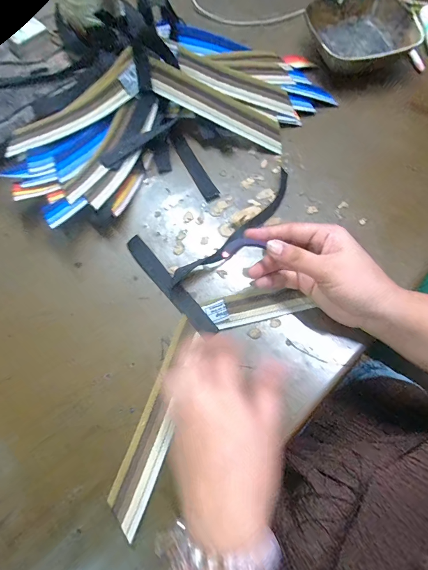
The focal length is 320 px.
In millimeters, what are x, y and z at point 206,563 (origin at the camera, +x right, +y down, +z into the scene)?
(-4, 155, 181)

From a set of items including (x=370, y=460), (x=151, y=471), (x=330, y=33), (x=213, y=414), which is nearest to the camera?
(x=213, y=414)

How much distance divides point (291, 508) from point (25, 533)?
0.791 ft

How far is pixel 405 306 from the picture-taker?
0.266 meters

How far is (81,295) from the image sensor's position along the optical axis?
333 mm

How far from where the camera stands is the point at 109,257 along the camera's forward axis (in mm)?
348

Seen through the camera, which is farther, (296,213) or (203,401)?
(296,213)

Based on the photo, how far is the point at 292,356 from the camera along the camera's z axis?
303 millimetres

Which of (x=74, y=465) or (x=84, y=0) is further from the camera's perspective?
(x=84, y=0)

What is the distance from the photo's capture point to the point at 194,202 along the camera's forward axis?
369mm

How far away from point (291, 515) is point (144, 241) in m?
0.314

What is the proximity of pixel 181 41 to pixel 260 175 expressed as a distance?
0.181 meters

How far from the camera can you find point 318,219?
0.355m

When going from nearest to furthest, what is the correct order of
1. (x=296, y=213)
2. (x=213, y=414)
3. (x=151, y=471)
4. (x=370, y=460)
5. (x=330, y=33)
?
(x=213, y=414) < (x=151, y=471) < (x=370, y=460) < (x=296, y=213) < (x=330, y=33)

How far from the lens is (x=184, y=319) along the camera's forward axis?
31.7cm

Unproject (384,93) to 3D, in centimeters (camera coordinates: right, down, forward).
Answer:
(22.5, -25.4, 42.9)

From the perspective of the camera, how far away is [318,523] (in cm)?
29.1

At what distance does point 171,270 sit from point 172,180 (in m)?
0.117

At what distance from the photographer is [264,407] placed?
0.226 metres

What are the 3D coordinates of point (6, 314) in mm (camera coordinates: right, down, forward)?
(-205, 29, 318)

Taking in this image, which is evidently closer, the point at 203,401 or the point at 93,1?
the point at 203,401

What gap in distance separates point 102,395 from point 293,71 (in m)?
0.442

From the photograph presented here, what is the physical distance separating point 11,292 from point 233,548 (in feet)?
0.983
